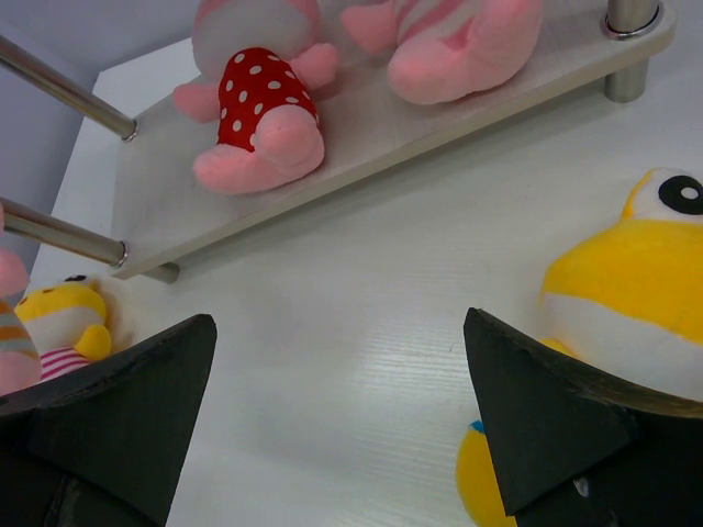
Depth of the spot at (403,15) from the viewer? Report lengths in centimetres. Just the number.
26.5
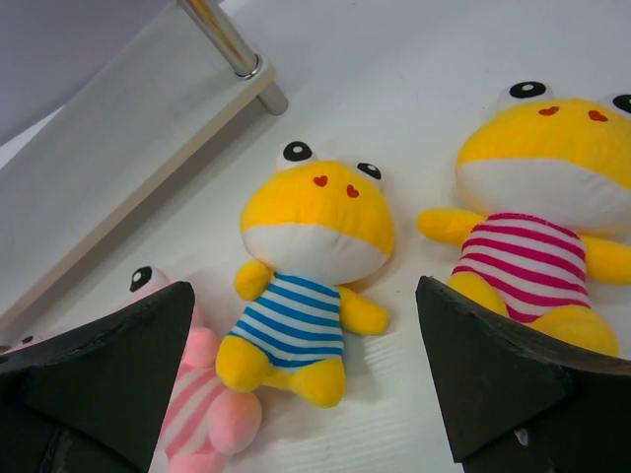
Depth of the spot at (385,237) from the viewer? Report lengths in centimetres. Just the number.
30.0
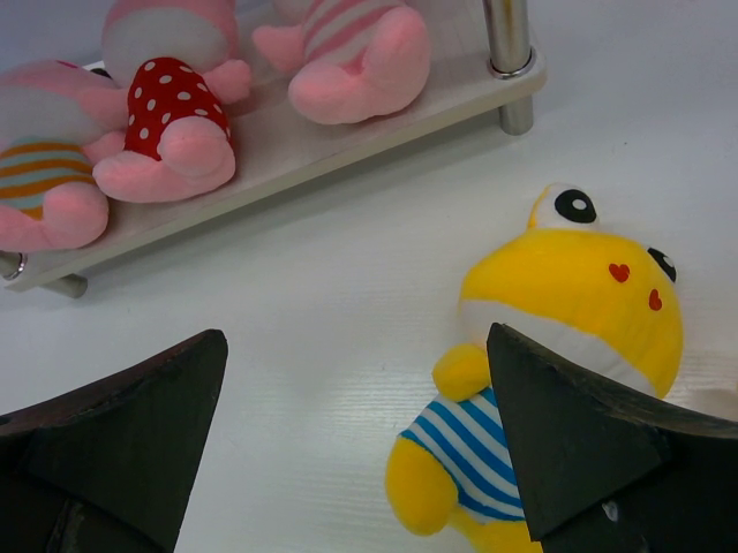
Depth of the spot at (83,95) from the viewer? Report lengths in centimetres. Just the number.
35.3
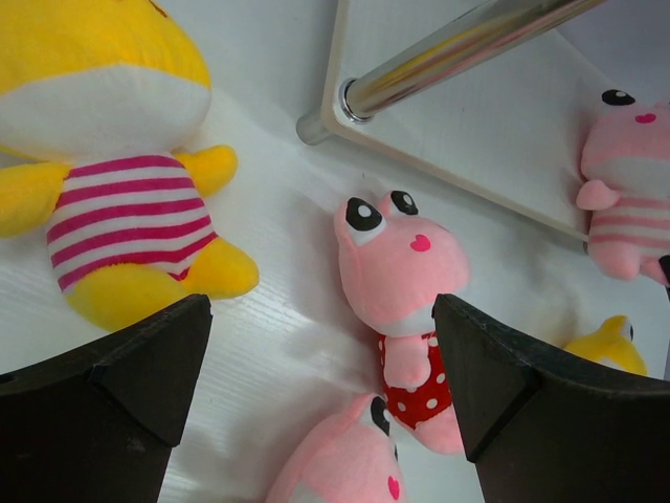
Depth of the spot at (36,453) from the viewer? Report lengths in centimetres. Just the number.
6.5
